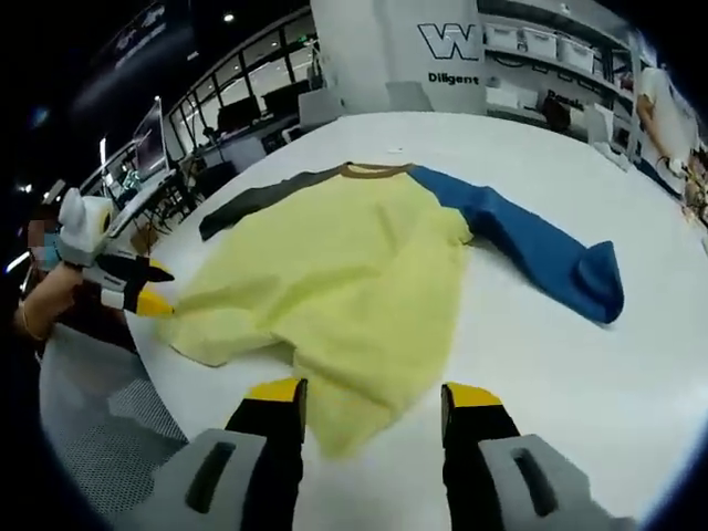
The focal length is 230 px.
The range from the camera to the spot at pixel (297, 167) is 49.1 cm.
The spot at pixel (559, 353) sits 13.1 cm from the camera.
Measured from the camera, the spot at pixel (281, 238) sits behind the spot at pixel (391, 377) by 13.6 cm.
